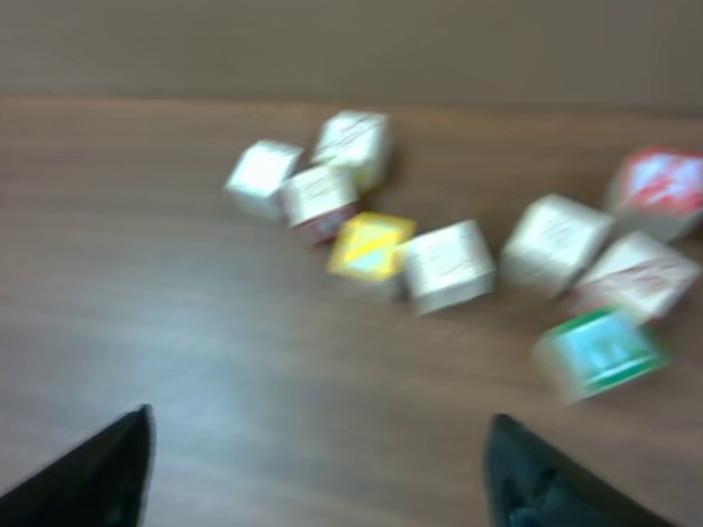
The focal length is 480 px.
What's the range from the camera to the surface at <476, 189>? Somewhere near 0.276 meters.
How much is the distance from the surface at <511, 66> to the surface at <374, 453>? Just about 0.218 meters.
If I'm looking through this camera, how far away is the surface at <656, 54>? That's 0.242 meters.
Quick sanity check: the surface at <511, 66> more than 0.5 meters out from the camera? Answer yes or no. No
